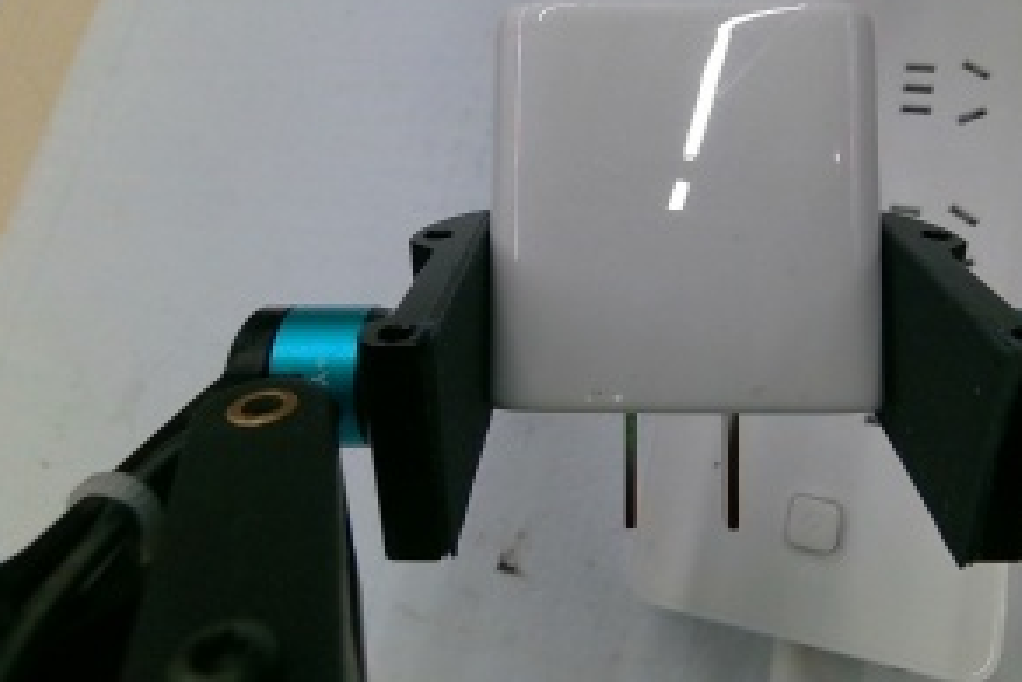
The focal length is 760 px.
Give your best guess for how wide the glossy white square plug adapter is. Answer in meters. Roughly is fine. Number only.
0.05
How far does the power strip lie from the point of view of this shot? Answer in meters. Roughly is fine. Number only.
0.18
